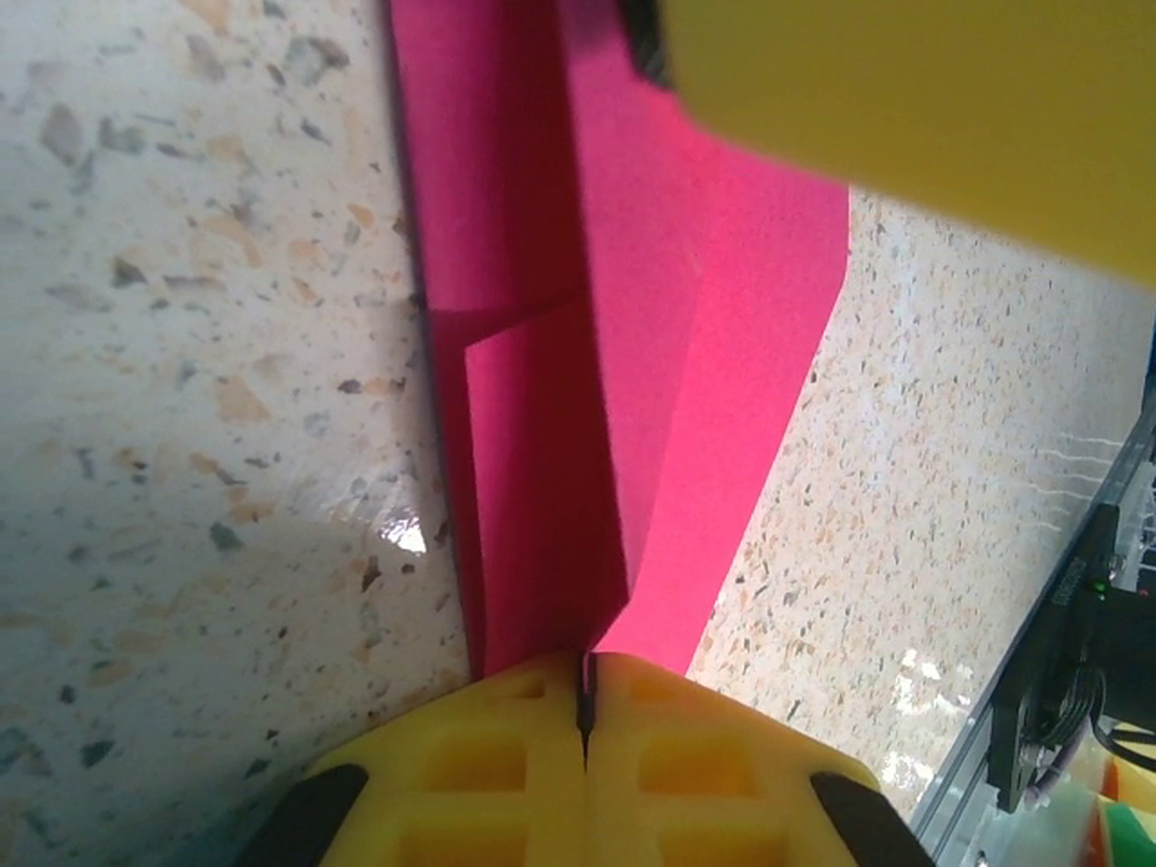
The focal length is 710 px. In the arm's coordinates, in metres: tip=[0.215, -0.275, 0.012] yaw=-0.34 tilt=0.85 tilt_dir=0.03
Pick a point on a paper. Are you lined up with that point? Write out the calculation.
Paper: pixel (633, 275)
Spot straight below the gripper: (565, 679)
Error right in the picture ≈ 0.005 m
Error up in the picture ≈ 0.054 m
Picture right, in the arm's axes = (cos(yaw), sin(yaw)) = (cos(-0.34), sin(-0.34)) = (0.943, -0.333)
Picture up, in the arm's axes = (-sin(yaw), cos(yaw)) = (0.333, 0.943)
Move = error right × picture right + error up × picture up = 0.005 × (0.943, -0.333) + 0.054 × (0.333, 0.943) = (0.023, 0.049) m
Target = tip + move = (0.215, -0.275) + (0.023, 0.049) = (0.238, -0.226) m
Distance to move = √(0.023² + 0.049²) = 0.054 m
Lined up (within 0.02 m)? 0.054 ≥ 0.02, so no
